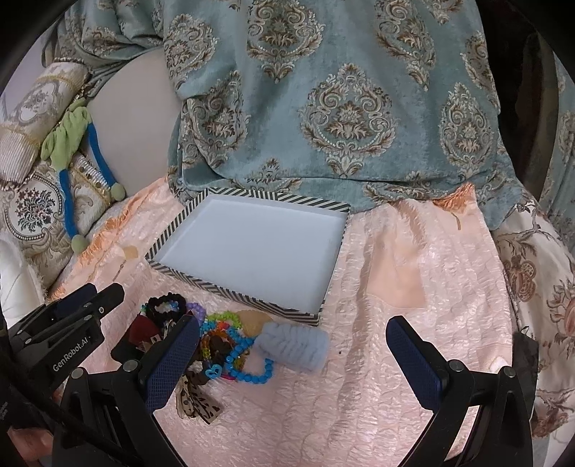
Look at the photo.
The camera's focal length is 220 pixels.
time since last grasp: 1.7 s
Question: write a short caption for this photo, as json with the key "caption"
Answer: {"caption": "a gripper over a pink cloth with an empty white tray and a pile of small colorful items"}

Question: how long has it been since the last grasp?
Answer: 1.7 s

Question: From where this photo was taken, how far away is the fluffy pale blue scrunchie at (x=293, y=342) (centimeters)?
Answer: 23.2 centimetres

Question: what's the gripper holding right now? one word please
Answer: nothing

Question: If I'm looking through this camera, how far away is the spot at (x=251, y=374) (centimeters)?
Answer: 24.2 centimetres

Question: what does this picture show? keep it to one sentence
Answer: a gripper's dark fingers reach over a pale pink cloth where an empty white tray with a patterned rim sits behind a pile of colorful soft items, with blue patterned fabric draped at the back.

